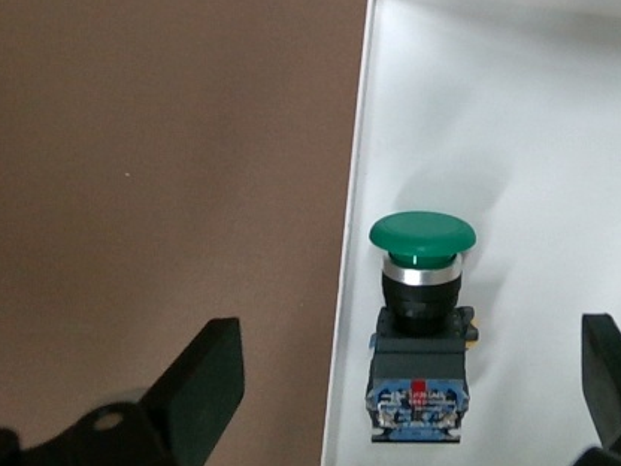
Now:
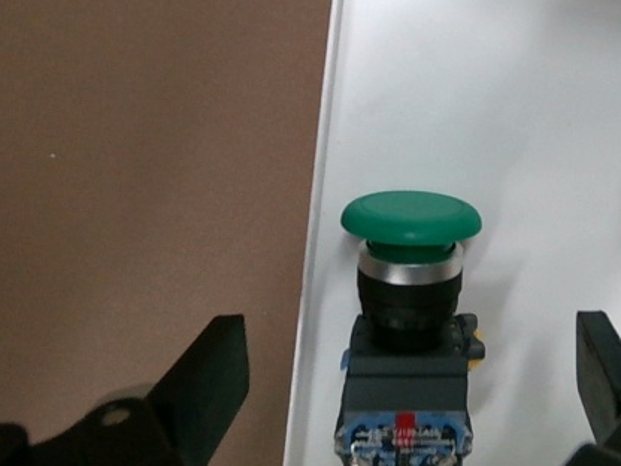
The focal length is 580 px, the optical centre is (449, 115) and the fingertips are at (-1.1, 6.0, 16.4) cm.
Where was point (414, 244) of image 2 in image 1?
[424, 255]
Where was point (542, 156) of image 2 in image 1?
[526, 183]
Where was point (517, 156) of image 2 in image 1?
[506, 183]
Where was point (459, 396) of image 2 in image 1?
[459, 368]
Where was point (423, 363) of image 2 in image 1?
[431, 343]
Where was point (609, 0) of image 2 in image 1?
[579, 62]
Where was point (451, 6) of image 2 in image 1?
[455, 68]
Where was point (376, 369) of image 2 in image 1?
[397, 348]
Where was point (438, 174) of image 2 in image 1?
[444, 196]
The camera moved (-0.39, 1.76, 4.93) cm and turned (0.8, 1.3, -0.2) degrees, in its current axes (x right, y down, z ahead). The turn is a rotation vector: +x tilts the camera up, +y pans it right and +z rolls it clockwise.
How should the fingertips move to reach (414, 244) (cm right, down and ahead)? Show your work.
Same point in image 1: (424, 255)
Lens distortion: small
Without the rotation = (424, 255) rotated by (-0.8, -1.3, 0.2) degrees = (410, 264)
Parallax in y = 264 - 244 = 20 px
Pixels from centre = 264 - 115 = 149 px
Depth = (focal length * move down - pixels from centre * move ahead) / parallax = (580 * 1.76 - 149 * 4.93) / 20 = (1020.8 - 734.57) / 20 = 286.23 / 20 = 14.3 cm
Right of the camera = (x - centre x) * depth / focal length = (414 - 449) * 14.3 / 580 = -0.9 cm
Down from the camera = (y - centre y) * depth / focal length = (244 - 115) * 14.3 / 580 = 3.2 cm
Offset = (right, down, depth) - fingertips = (-0.9, 3.2, 14.3) - (-1.1, 6.0, 16.4) = (0.2, -2.8, -2.1) cm
Between the fingers? no
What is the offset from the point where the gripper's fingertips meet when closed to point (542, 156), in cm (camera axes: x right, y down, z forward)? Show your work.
Same point in image 1: (526, 183)
Lens distortion: small
Without the rotation = (526, 183) rotated by (-0.8, -1.3, 0.2) degrees = (513, 191)
Parallax in y = 191 - 156 = 35 px
Pixels from centre = 191 - 115 = 76 px
Depth = (focal length * move down - pixels from centre * move ahead) / parallax = (580 * 1.76 - 76 * 4.93) / 35 = (1020.8 - 374.68) / 35 = 646.12 / 35 = 18.5 cm
Right of the camera = (x - centre x) * depth / focal length = (542 - 449) * 18.5 / 580 = 3.0 cm
Down from the camera = (y - centre y) * depth / focal length = (156 - 115) * 18.5 / 580 = 1.3 cm
Offset = (right, down, depth) - fingertips = (3.0, 1.3, 18.5) - (-1.1, 6.0, 16.4) = (4.1, -4.7, 2.1) cm
Between the fingers? no
